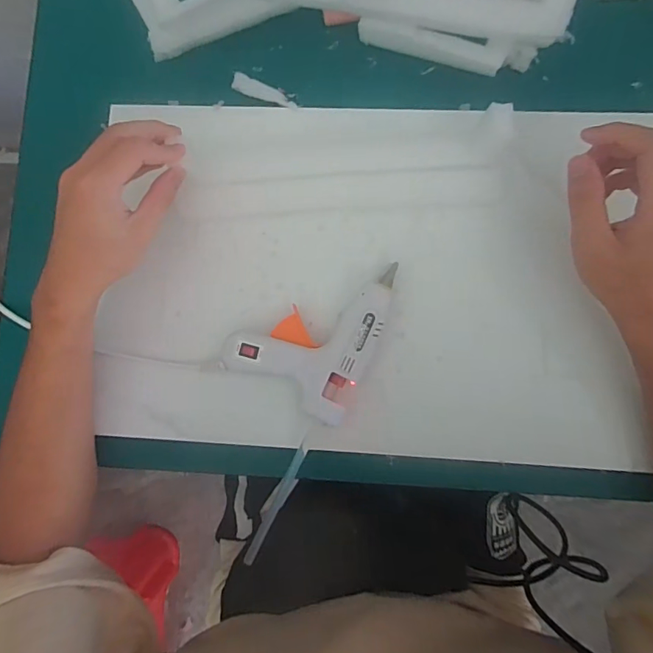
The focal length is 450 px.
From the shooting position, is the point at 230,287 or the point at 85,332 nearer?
the point at 85,332

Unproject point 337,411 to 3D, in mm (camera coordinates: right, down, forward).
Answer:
(7, 66, 370)

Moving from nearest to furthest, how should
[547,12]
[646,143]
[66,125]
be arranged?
1. [646,143]
2. [547,12]
3. [66,125]

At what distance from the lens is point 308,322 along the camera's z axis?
38.3cm

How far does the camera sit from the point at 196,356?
1.248 feet

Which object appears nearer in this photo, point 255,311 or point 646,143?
point 646,143

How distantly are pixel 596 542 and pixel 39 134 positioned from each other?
1295 millimetres

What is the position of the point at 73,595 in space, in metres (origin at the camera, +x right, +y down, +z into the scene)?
(-0.180, 0.188, 0.326)

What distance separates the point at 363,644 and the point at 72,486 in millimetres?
245

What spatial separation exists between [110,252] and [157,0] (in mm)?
227

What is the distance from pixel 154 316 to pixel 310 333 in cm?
13.5

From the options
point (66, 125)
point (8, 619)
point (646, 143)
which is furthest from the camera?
point (66, 125)

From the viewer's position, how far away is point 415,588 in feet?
1.520

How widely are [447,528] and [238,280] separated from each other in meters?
0.331

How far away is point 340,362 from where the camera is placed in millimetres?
367

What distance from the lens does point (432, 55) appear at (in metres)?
0.382

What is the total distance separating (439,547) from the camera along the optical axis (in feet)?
1.593

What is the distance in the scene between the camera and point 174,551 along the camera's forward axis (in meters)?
1.102

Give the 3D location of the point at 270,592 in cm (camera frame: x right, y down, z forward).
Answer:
(-5.6, 25.2, 45.8)

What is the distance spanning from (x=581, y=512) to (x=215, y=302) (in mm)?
1091

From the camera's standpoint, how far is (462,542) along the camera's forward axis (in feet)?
1.634

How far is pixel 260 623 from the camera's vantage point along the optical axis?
401 mm

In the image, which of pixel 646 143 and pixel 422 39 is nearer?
pixel 646 143
